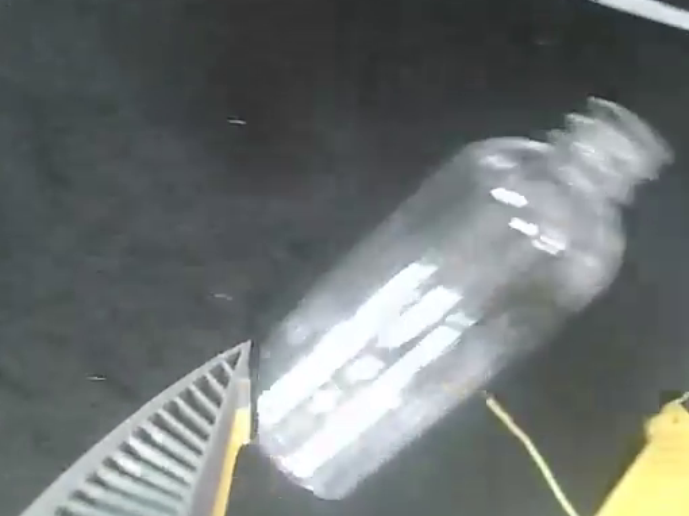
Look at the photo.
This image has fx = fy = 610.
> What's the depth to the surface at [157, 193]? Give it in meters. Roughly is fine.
0.16 meters
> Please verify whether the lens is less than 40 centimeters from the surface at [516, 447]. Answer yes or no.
yes
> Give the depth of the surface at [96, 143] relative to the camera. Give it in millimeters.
151 millimeters
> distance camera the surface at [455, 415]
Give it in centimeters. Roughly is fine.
19 centimeters
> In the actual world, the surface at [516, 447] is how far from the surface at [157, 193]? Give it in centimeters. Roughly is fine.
13 centimeters
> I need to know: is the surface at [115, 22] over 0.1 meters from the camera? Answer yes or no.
yes
